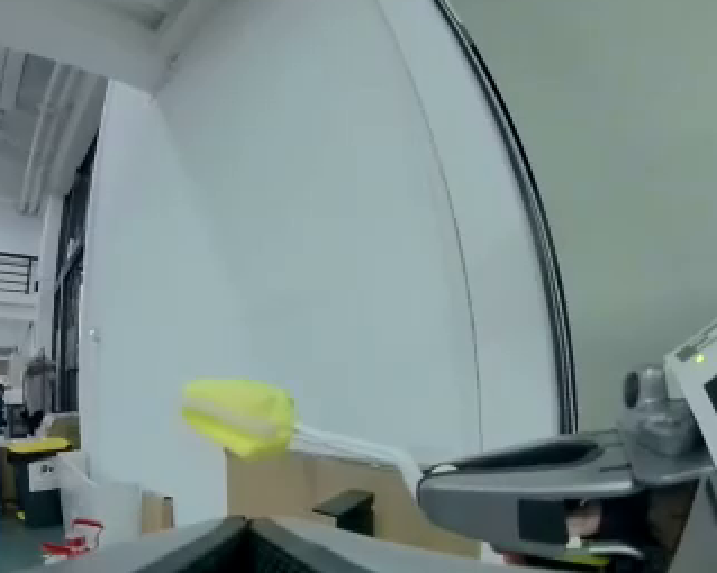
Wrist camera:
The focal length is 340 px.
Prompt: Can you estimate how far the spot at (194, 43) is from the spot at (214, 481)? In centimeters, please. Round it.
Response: Just about 189 centimeters.

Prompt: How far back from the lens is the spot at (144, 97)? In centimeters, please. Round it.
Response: Depth: 173 centimeters.

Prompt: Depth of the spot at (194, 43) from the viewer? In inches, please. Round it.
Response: It's about 55 inches away.

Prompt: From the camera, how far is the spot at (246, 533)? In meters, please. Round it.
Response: It's roughly 0.08 meters from the lens.

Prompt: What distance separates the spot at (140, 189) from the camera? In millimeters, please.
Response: 1489 millimeters from the camera.

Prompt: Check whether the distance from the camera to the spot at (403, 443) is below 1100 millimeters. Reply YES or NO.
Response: YES

